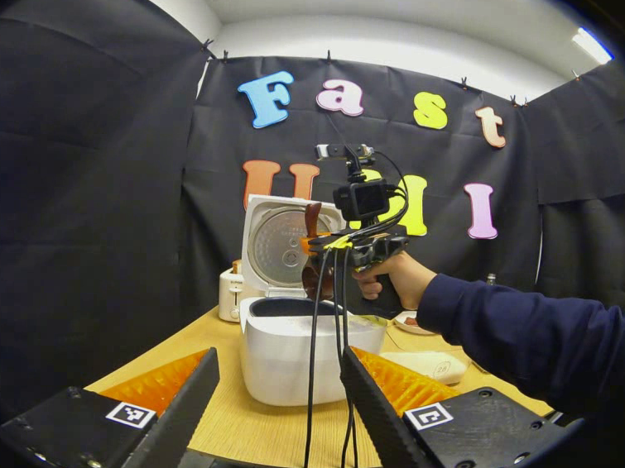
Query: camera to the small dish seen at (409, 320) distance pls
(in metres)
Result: 0.82 m
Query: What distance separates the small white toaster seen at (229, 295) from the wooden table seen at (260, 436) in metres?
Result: 0.48 m
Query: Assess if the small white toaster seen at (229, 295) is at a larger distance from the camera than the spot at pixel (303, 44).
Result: No
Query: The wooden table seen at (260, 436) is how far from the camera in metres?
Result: 0.24 m
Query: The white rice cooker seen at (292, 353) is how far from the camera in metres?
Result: 0.31 m
